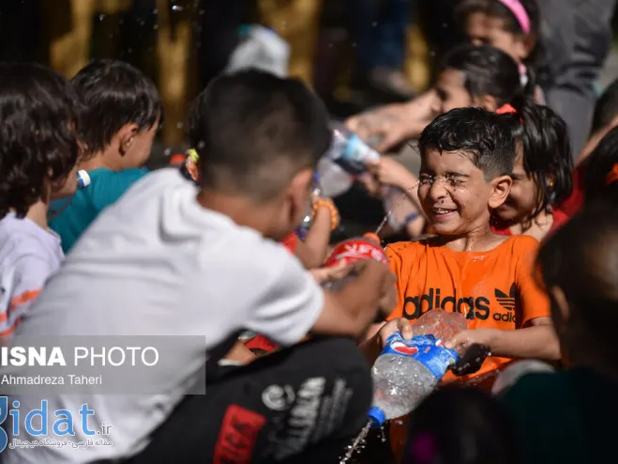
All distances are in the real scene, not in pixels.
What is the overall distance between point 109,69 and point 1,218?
2.33 metres

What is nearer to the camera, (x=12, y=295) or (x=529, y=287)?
(x=12, y=295)

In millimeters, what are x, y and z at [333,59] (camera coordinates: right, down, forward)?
(221, -1560, 17484)

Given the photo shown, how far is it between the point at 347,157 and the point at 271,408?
495 cm

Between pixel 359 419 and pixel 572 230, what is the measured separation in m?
1.00

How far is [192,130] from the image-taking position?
22.2 ft

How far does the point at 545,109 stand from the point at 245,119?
347cm

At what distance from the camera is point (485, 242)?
6632 millimetres

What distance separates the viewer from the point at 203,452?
472 cm

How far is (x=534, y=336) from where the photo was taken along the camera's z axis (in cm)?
600

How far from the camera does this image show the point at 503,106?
828 centimetres

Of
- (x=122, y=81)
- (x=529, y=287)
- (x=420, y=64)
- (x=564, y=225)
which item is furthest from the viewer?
(x=420, y=64)

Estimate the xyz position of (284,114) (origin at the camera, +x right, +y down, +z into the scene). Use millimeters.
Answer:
(-58, -282, 4613)

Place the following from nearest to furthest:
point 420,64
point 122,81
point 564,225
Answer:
point 564,225, point 122,81, point 420,64

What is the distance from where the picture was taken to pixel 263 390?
15.7ft

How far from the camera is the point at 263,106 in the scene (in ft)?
15.0

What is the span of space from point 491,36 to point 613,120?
1177 mm

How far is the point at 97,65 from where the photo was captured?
7.66 metres

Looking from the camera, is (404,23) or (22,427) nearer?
(22,427)

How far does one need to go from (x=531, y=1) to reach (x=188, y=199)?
659cm

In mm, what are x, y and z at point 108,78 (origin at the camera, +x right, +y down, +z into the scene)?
(-778, -595, 7477)

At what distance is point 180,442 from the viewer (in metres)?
4.69
